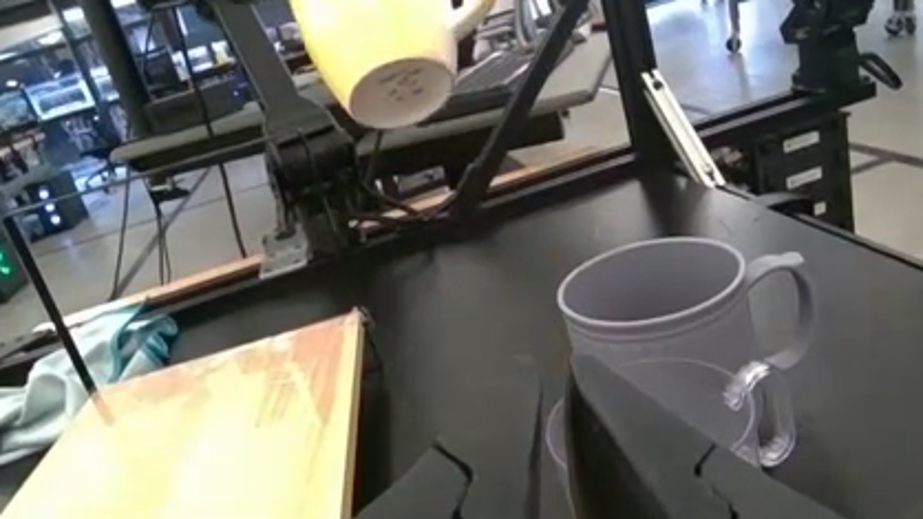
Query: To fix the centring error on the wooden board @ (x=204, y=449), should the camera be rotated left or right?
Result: left
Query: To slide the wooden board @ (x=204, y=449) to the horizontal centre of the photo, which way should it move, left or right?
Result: right
